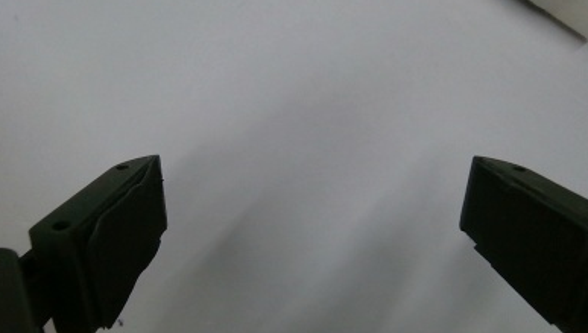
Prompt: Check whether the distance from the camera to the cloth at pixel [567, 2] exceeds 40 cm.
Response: No.

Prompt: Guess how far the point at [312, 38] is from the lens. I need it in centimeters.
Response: ~15.3 cm.

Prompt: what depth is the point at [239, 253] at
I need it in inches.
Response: ~4.7 in.

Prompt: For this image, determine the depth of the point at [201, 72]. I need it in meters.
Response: ~0.147 m.

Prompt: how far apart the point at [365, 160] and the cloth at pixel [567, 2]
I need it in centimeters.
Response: ~11.8 cm.

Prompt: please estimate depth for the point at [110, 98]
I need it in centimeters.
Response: ~14.2 cm.

